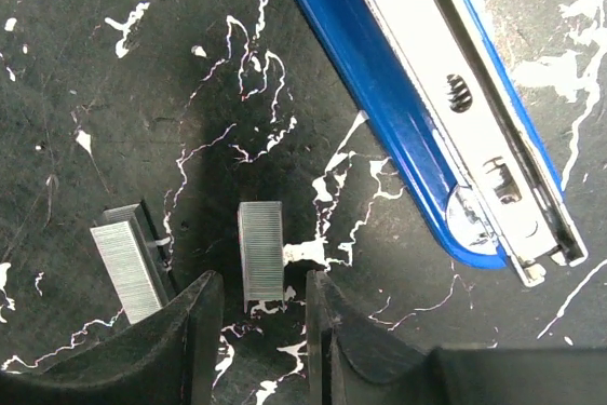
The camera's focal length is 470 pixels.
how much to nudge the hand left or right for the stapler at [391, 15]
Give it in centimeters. 2.9 to the right
